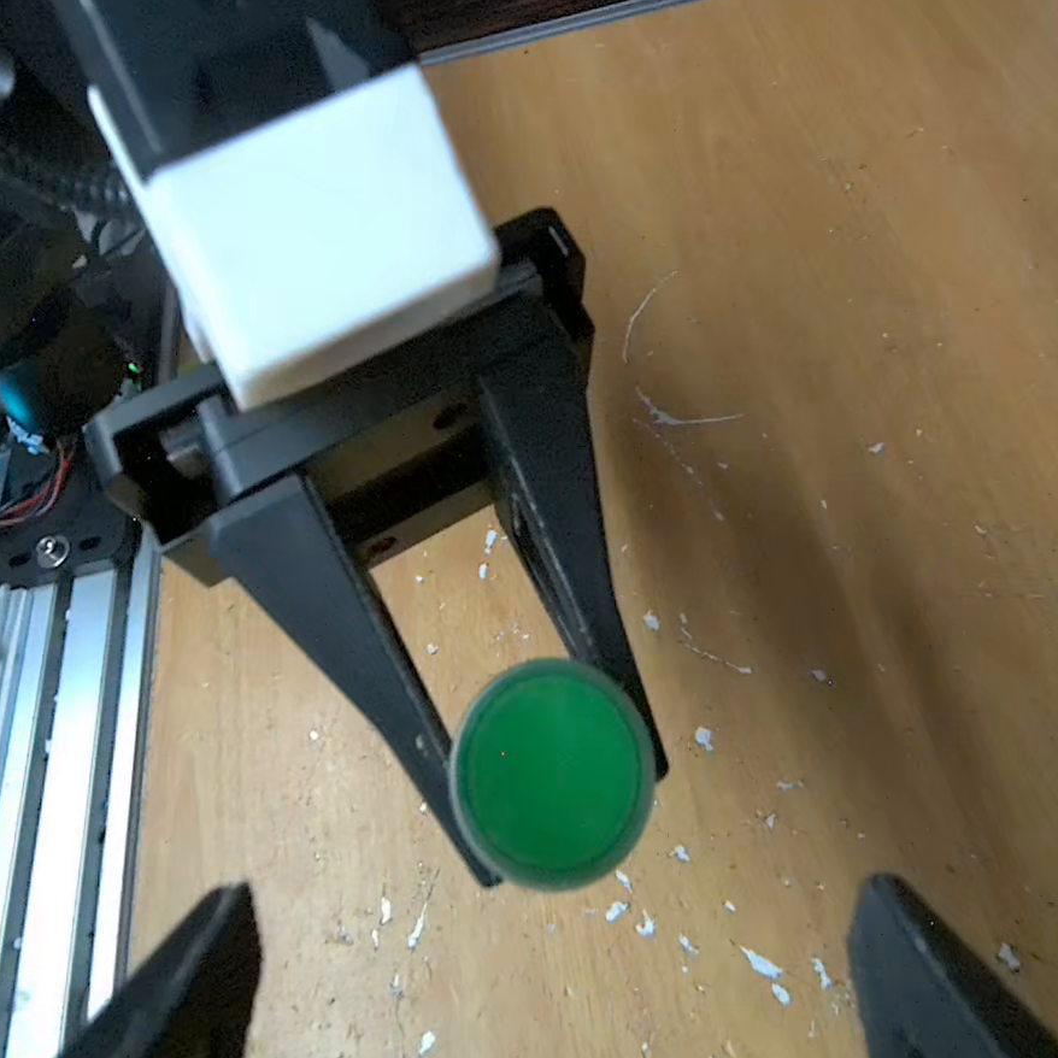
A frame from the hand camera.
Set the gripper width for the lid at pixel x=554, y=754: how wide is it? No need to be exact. Approximately 3 centimetres.
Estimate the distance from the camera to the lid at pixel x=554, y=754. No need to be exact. Its depth is about 13 centimetres.
